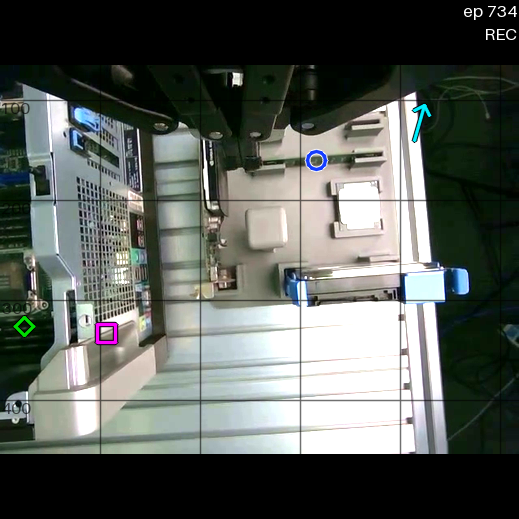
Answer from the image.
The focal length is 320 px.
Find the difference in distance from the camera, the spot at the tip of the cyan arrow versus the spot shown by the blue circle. 88.4 centimetres.
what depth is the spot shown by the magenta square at 25.4 centimetres.
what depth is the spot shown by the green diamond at 35.2 centimetres.
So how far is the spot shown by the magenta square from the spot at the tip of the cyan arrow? 139.9 centimetres.
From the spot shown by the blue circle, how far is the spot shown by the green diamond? 37.2 centimetres.
